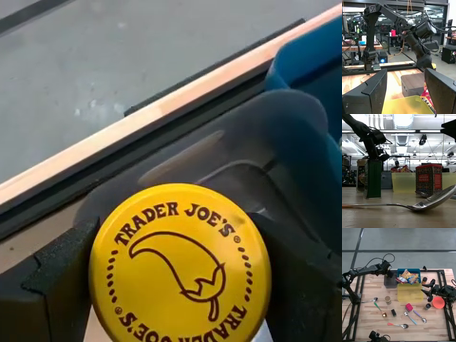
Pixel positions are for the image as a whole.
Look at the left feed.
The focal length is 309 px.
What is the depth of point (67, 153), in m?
0.23
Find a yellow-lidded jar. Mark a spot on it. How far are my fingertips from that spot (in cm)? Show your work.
Where the fingertips would meet: pixel (170, 228), depth ≈ 11.0 cm
Yellow-lidded jar: pixel (181, 261), depth ≈ 7.8 cm
Forward = object depth - fingertip depth = 7.8 - 11.0 = -3.2 cm
Right of the fingertips ≈ 0.0 cm
Down from the fingertips ≈ 0.3 cm
Total distance = √(forward² + right² + down²) = √((-3.2)² + 0.0² + 0.3²) = 3.2 cm
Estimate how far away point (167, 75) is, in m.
1.19
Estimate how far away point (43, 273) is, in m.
0.07
